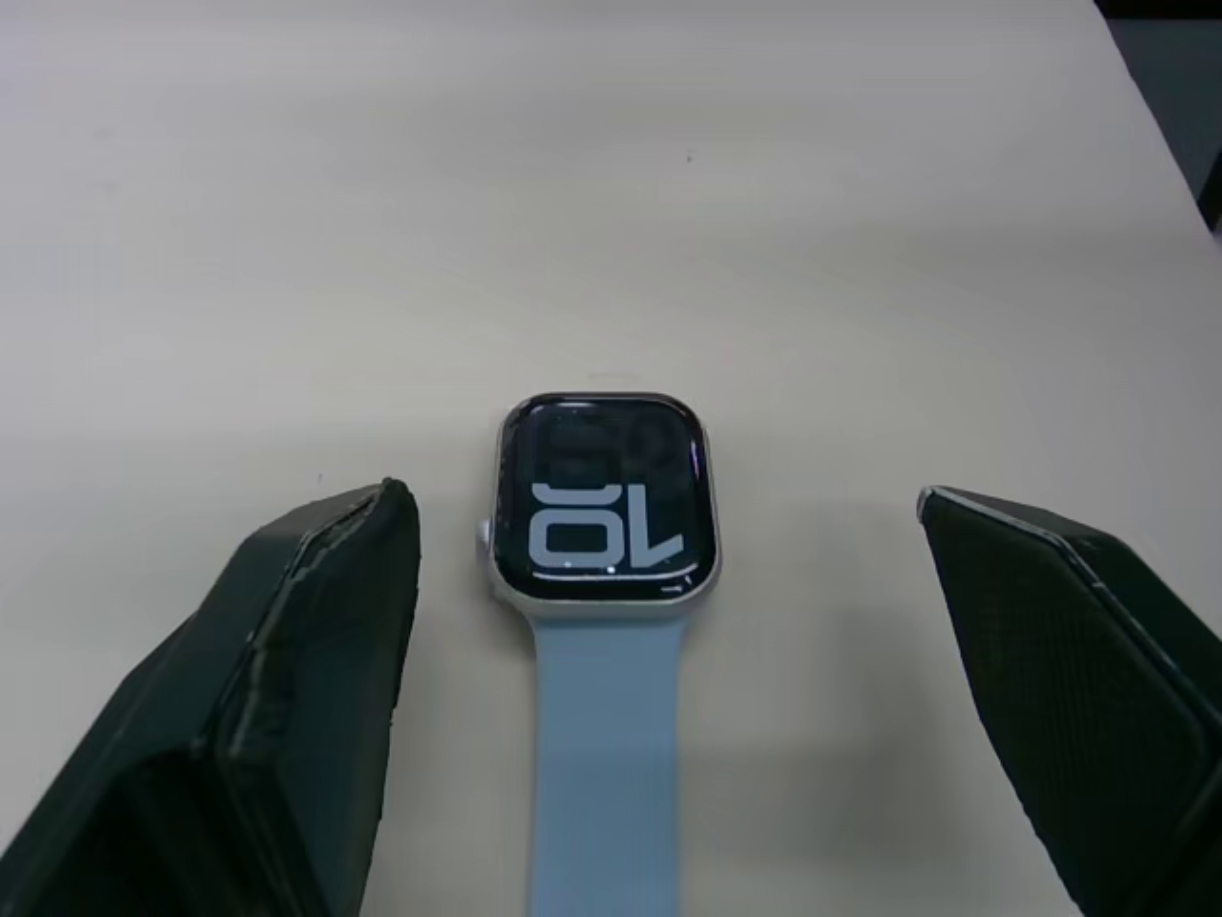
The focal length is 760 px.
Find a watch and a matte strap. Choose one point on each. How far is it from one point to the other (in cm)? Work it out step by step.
Watch: pixel (604, 545), depth ≈ 11.7 cm
Matte strap: pixel (608, 677), depth ≈ 11.4 cm
Gap in the image plane ≈ 2.0 cm
Depth gap = 11.7 - 11.4 = 0.3 cm
Total distance = √(gap in the image plane² + depth gap²) = √(2.0² + 0.3²) = 2.0 cm
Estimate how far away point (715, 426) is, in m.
0.136
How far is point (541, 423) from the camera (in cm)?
12.9
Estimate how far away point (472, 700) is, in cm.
11.4
